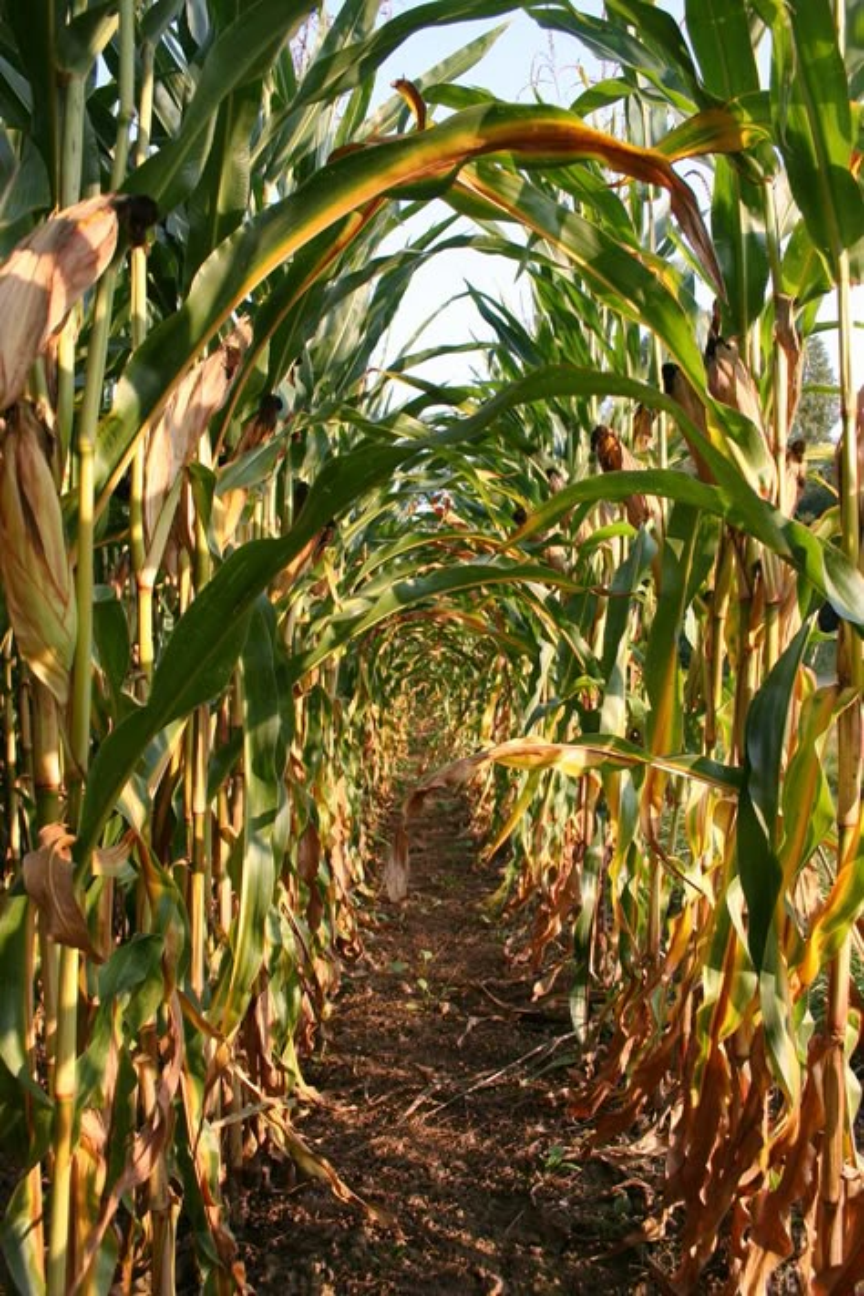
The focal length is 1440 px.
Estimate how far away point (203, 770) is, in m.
1.786
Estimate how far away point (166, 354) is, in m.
1.322
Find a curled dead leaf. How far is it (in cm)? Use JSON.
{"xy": [57, 890], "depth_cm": 123.3}
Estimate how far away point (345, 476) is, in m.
1.262
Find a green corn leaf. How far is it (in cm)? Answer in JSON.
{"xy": [352, 197], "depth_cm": 119.8}
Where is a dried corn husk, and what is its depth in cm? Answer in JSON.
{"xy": [188, 421], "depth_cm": 153.2}
